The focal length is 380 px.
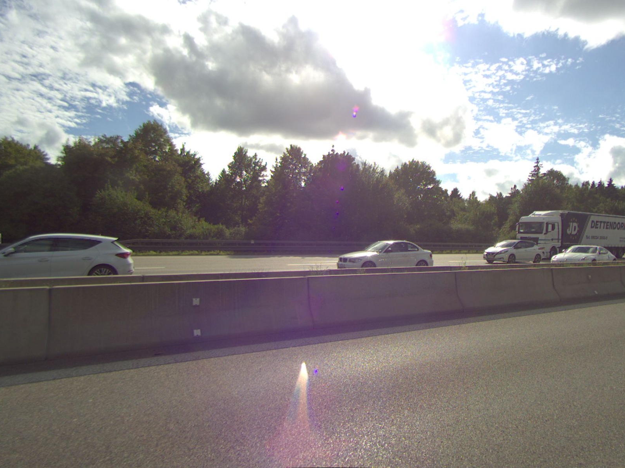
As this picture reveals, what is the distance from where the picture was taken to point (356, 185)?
4204 cm

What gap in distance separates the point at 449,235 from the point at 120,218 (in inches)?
1421

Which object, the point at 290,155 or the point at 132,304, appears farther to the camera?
the point at 290,155

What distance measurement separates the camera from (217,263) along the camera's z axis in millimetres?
19020

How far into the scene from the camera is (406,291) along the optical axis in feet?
24.2

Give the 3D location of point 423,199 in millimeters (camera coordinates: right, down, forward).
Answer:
(17415, -5174, 59563)

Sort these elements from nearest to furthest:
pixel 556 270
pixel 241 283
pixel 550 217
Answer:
pixel 241 283 → pixel 556 270 → pixel 550 217

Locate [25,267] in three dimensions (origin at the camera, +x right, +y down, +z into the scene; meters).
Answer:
(-7.10, 0.81, 9.91)

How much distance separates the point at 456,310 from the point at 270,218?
31425 mm

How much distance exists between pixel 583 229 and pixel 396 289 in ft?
113

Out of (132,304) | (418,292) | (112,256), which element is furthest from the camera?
(112,256)

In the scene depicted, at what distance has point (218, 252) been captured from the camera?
27.7 m

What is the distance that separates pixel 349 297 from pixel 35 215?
30190 mm

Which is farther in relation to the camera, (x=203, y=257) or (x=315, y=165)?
(x=315, y=165)

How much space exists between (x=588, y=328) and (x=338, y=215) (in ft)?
116

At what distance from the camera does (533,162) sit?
74047mm

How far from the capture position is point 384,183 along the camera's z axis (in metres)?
45.8

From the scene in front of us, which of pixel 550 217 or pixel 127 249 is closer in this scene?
pixel 127 249

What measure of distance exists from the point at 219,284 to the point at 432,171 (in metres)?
58.5

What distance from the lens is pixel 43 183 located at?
95.6 ft

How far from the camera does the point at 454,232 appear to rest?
155ft

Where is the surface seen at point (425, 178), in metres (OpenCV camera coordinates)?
(17.56, -8.29, 58.51)

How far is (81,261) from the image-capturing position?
10.4 meters
